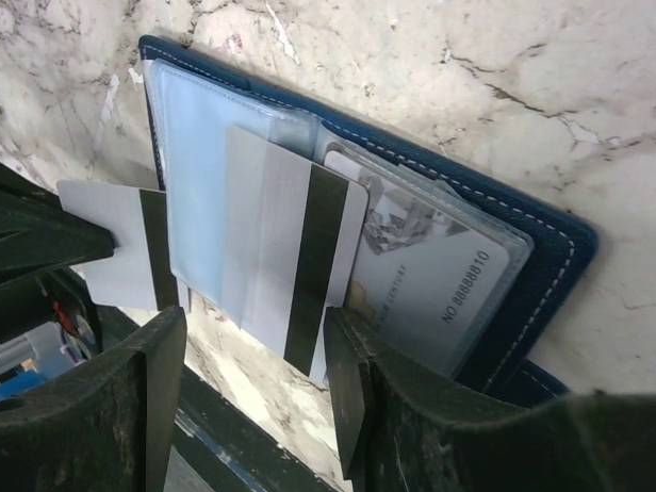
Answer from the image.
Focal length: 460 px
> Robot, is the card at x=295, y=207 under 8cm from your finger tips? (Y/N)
Y
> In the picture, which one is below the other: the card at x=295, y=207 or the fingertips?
the fingertips
